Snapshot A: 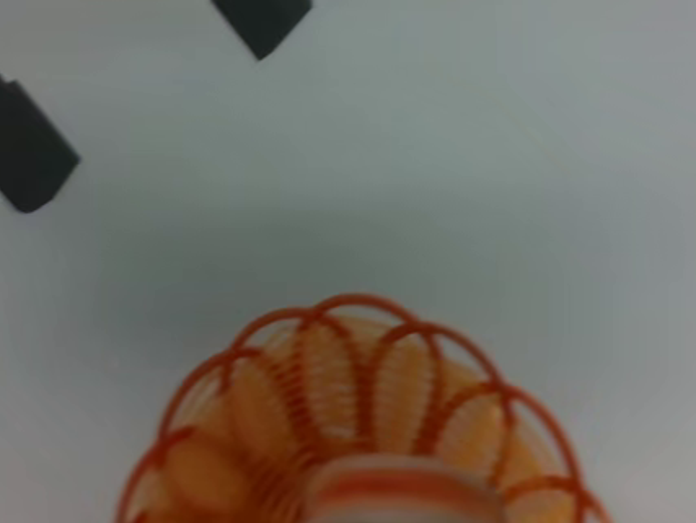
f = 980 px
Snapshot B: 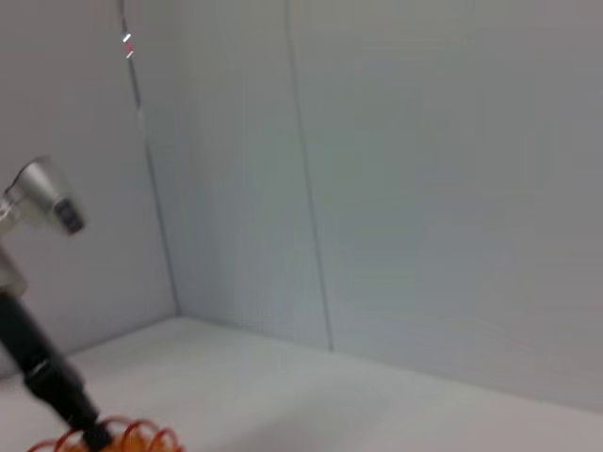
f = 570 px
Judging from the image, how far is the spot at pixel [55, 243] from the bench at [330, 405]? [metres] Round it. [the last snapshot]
0.53 m
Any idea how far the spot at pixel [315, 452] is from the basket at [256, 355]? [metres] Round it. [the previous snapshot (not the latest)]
0.03 m
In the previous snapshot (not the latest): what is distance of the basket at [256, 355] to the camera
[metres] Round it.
0.28 m
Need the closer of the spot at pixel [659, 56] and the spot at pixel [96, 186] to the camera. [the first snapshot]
the spot at pixel [96, 186]
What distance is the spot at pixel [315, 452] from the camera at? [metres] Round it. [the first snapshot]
0.28 m
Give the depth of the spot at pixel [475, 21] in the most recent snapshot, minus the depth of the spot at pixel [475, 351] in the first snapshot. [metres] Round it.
0.14 m
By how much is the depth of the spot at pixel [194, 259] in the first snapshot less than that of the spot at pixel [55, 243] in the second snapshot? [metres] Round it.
0.55 m
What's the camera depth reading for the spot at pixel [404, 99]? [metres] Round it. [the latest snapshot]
0.53 m
